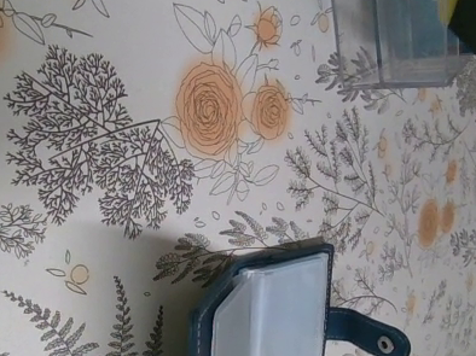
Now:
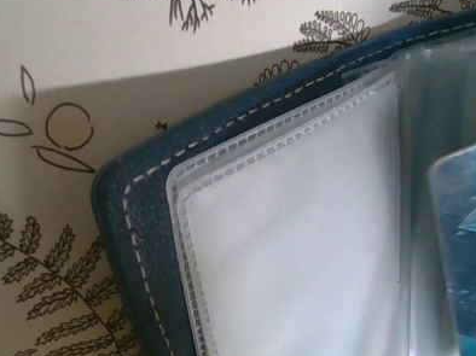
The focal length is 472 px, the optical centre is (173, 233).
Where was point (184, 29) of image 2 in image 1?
[130, 238]
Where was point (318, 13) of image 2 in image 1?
[186, 234]
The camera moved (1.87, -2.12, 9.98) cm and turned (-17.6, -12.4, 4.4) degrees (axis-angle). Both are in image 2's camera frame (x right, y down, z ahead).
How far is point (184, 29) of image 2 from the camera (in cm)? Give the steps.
Match in image 1: (130, 238)
Lens distortion: small
With the camera's turn undone = (130, 238) rotated by (17.6, 12.4, -4.4) degrees = (228, 87)
Shift in y = 87 - 29 = 58 px
Pixels from centre = 87 - 233 = -146 px
Depth = (focal length * move down - pixels from centre * move ahead) / shift = (472 * (-2.12) - (-146) * 9.98) / 58 = (-1000.64 - (-1457.08)) / 58 = 456.44 / 58 = 7.9 cm
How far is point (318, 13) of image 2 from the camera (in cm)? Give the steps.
Match in image 1: (186, 234)
Lens distortion: small
With the camera's turn undone = (186, 234) rotated by (17.6, 12.4, -4.4) degrees = (289, 76)
Shift in y = 76 - 13 = 63 px
Pixels from centre = 76 - 233 = -157 px
Depth = (focal length * move down - pixels from centre * move ahead) / shift = (472 * (-2.12) - (-157) * 9.98) / 63 = (-1000.64 - (-1566.86)) / 63 = 566.22 / 63 = 9.0 cm
